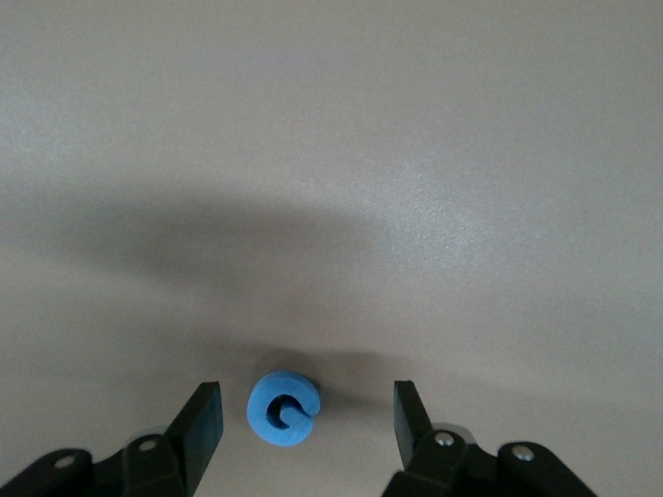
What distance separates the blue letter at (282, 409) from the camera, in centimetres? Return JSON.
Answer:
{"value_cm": 17.7}
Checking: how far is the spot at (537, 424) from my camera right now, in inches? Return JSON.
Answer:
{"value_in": 7.4}
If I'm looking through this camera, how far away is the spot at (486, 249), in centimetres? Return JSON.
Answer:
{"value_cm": 18.3}
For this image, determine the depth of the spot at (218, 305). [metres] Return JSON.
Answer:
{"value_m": 0.180}
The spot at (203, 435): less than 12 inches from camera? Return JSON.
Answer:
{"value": true}
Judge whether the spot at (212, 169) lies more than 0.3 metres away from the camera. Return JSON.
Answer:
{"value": false}
